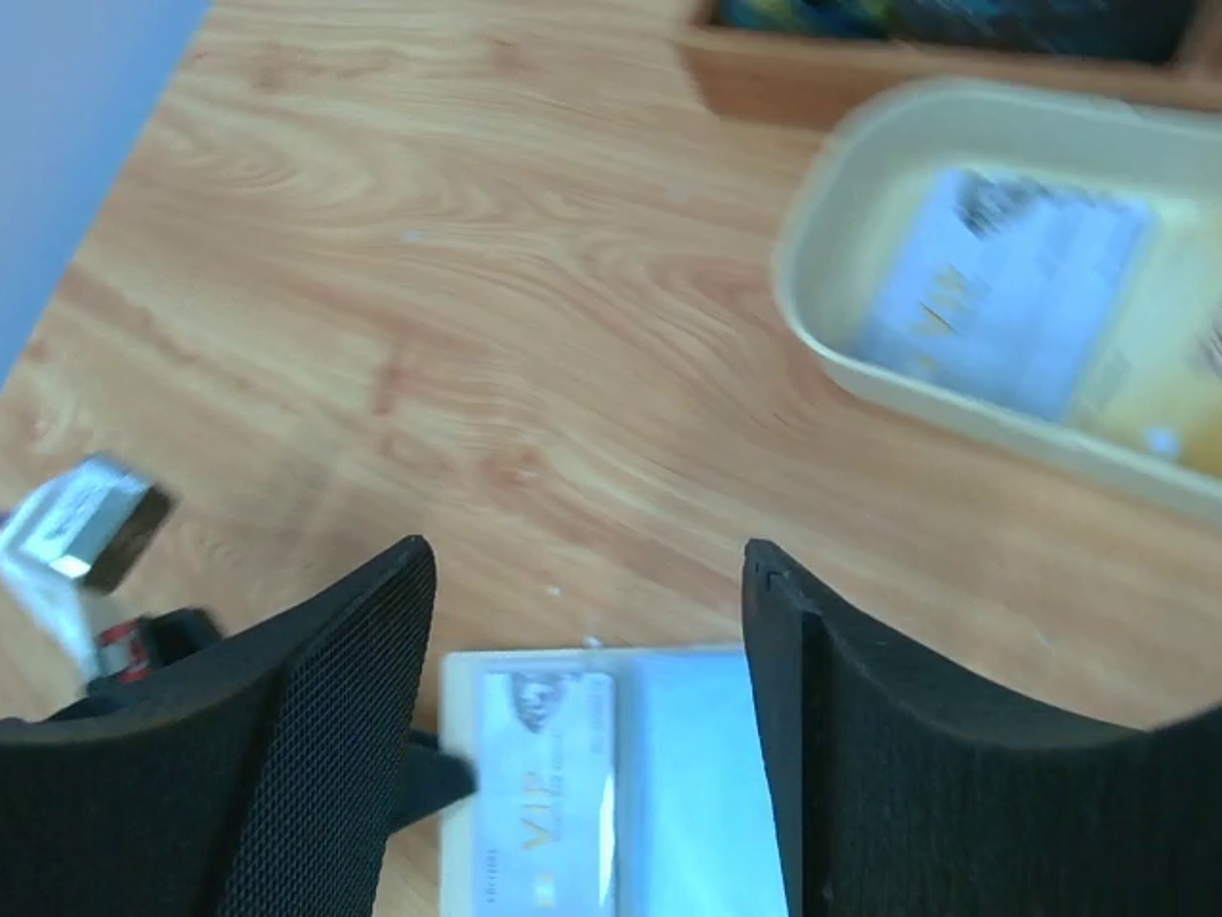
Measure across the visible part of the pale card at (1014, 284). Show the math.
True size ≈ 7.1 cm
Edges: (903, 242), (1108, 320)
Size in pixels = √((1108 − 903)² + (320 − 242)²) = 219 px
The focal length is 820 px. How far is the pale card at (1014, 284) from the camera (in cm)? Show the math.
Depth = focal length × true size / size in pixels = 820 × 7.1 / 219 = 26.6 cm
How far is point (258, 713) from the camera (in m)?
0.076
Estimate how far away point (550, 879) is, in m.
0.287
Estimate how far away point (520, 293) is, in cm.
37.6
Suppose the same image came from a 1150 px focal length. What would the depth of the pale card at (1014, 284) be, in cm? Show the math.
Depth = focal length × true size / size in pixels = 1150 × 7.1 / 219 = 37.3 cm
